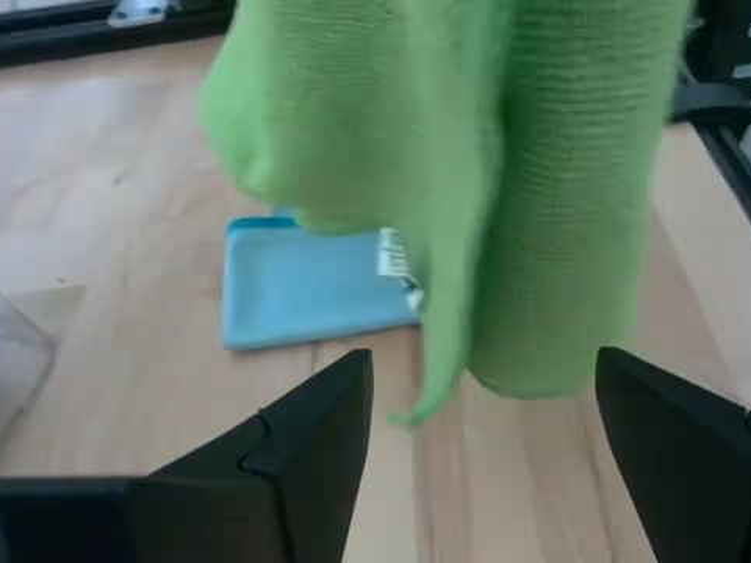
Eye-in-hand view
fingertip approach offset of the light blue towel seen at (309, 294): 14.6 centimetres
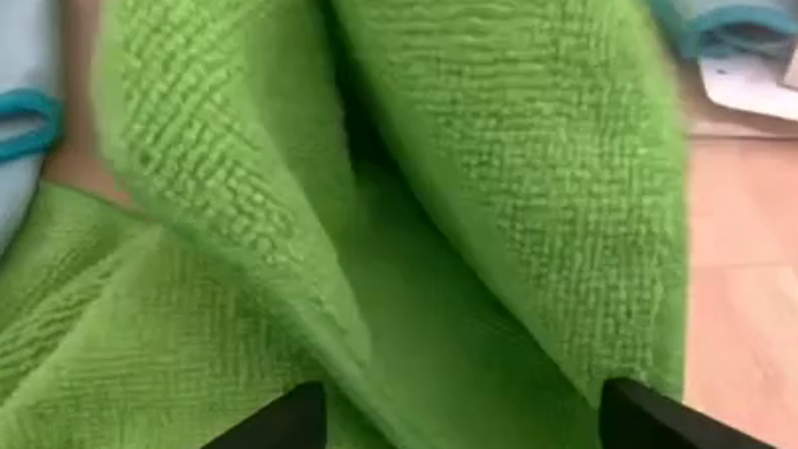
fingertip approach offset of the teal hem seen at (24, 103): 7.0 centimetres
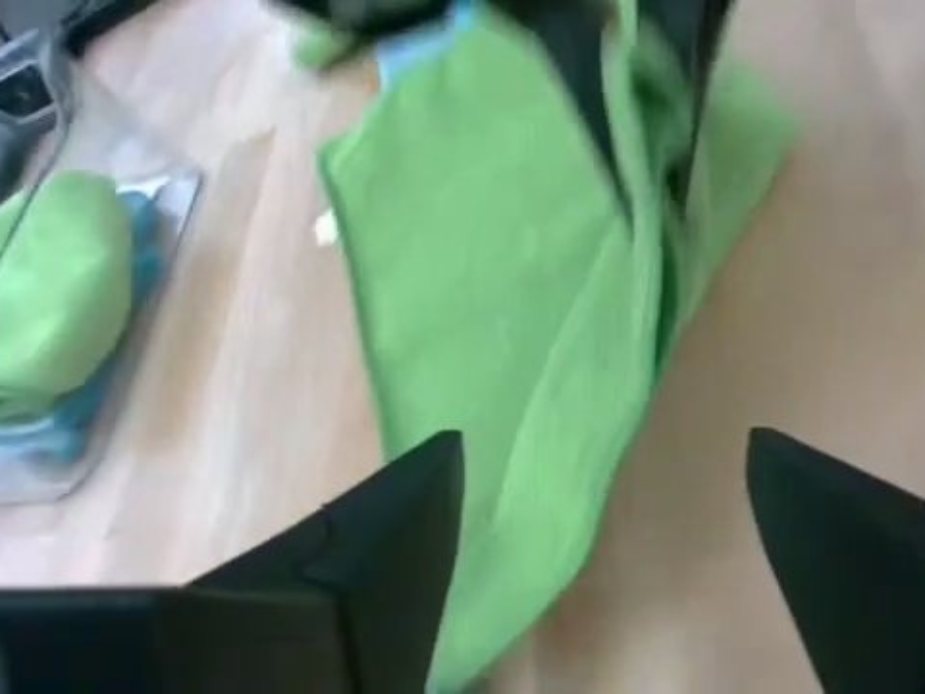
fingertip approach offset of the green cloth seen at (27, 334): 21.8 centimetres
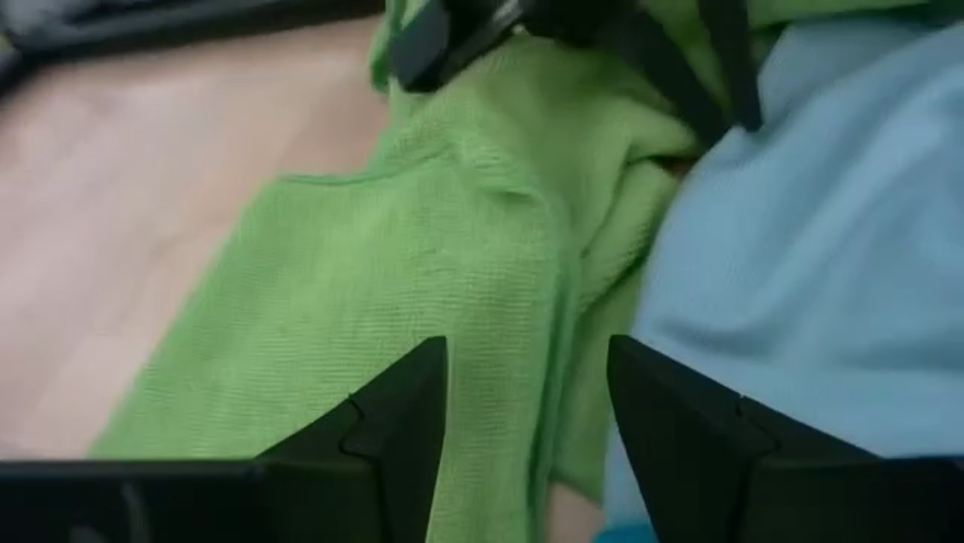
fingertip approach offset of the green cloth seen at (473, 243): 3.0 centimetres
